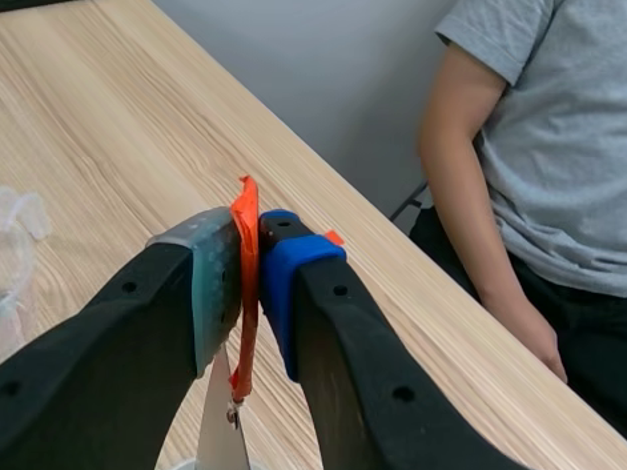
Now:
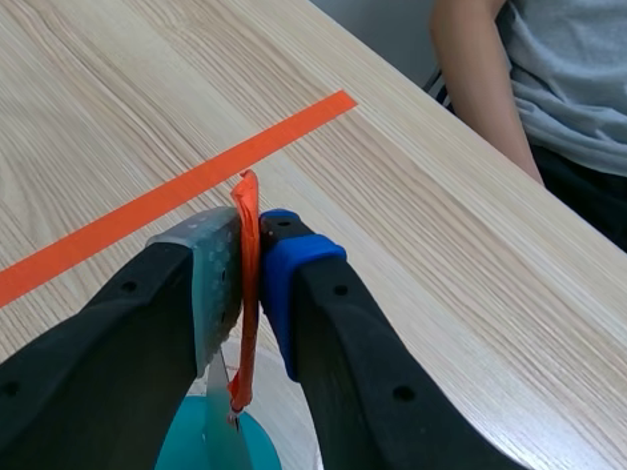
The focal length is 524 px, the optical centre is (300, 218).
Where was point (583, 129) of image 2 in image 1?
[542, 247]
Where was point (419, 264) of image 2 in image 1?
hidden
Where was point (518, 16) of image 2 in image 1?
[490, 143]
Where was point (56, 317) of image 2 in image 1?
hidden
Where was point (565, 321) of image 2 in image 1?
[497, 432]
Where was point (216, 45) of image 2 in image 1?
[233, 190]
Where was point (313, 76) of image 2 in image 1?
[309, 216]
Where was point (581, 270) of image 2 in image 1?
[515, 389]
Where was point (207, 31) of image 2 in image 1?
[226, 176]
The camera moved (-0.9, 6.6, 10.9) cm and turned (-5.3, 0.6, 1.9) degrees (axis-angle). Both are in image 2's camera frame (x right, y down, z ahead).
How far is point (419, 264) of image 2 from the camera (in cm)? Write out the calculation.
Match in image 1: hidden, so can't triangulate
Estimated depth ≈ 34.5 cm
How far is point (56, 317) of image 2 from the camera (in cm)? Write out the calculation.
Match in image 1: hidden, so can't triangulate
Estimated depth ≈ 28.0 cm
